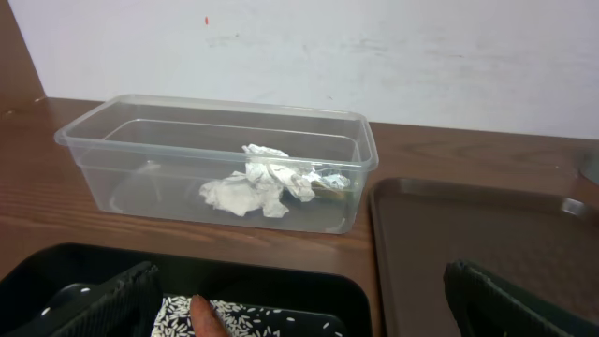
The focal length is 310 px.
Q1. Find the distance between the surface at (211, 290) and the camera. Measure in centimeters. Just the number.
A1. 25.3

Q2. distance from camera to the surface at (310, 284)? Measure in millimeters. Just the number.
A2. 240

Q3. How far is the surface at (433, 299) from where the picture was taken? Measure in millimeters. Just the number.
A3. 273

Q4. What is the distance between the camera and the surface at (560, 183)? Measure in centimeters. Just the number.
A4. 45.5

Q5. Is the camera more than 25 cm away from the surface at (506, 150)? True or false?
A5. True

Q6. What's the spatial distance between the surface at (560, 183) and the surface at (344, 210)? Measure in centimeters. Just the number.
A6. 37.2

